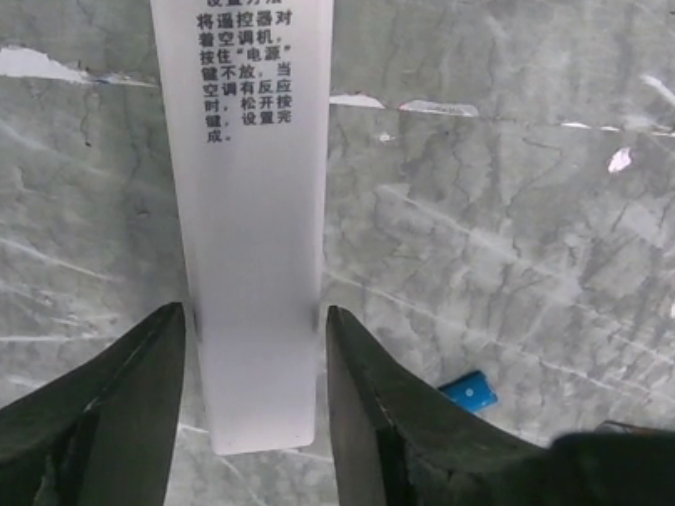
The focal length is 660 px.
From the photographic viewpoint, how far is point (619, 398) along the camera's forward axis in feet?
0.80

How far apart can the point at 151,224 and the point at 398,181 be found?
0.199ft

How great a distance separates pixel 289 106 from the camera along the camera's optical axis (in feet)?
0.37

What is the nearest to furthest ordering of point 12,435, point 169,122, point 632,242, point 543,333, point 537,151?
point 12,435 → point 169,122 → point 537,151 → point 632,242 → point 543,333

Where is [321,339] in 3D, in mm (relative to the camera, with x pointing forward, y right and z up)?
(188, -5, -25)

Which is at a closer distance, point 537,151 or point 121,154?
point 121,154

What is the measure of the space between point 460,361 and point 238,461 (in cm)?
8.5

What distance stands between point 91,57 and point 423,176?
80 millimetres

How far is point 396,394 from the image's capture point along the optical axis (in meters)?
0.09

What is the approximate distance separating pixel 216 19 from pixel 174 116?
0.062 ft

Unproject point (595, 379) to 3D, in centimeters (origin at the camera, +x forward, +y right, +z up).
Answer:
(23.2, 8.7, -4.3)

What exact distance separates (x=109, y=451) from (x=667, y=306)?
7.18 inches

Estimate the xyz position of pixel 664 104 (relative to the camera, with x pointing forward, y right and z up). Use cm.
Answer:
(16.0, 7.6, 3.5)

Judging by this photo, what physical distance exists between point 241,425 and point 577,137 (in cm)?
10.9

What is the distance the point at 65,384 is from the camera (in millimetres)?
94

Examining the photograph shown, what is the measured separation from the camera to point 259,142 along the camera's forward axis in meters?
0.12

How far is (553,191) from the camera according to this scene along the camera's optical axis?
172 mm

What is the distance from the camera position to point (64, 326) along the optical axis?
0.17 meters

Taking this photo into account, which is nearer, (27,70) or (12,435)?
(12,435)

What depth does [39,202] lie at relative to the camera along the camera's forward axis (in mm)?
146

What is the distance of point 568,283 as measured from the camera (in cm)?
19.6

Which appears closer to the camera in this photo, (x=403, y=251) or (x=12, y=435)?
(x=12, y=435)

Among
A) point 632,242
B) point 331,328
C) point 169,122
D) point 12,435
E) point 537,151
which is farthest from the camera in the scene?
point 632,242
